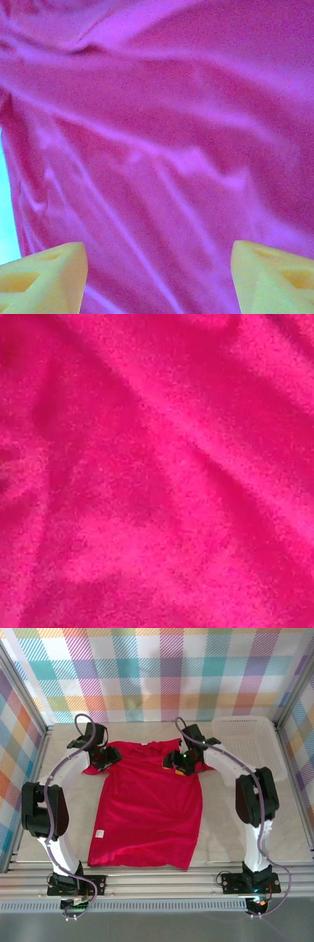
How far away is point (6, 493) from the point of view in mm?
189

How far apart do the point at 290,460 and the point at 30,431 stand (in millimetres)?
92

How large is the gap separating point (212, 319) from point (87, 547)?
0.280 feet

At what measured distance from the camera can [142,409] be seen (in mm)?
204

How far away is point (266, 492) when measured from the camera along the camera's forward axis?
0.214 metres

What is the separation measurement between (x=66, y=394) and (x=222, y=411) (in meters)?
0.053

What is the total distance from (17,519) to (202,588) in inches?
2.85

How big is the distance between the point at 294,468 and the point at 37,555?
0.094m

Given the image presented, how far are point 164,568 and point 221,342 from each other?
0.264 ft

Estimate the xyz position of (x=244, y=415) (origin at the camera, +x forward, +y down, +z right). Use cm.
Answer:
(21.0, -1.9, 3.1)

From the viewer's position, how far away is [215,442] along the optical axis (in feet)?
0.673

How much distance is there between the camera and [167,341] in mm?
198

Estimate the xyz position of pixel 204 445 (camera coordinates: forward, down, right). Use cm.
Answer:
(20.6, -0.9, 1.6)

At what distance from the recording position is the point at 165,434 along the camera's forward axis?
0.207 metres

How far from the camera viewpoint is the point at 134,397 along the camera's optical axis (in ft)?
0.667

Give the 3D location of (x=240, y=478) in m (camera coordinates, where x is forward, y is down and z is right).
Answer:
(0.212, 0.002, 0.029)

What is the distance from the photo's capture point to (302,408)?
0.221 meters

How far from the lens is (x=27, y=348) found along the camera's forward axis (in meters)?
0.188
